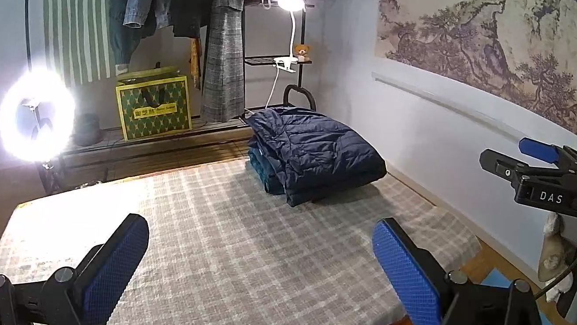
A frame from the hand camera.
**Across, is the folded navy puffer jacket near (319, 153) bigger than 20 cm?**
yes

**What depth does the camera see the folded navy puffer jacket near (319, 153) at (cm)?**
65.1 cm

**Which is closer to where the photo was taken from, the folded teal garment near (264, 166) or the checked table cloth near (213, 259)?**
the checked table cloth

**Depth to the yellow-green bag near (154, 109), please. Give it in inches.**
46.8 in

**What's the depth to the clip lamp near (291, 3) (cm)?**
103.3 cm

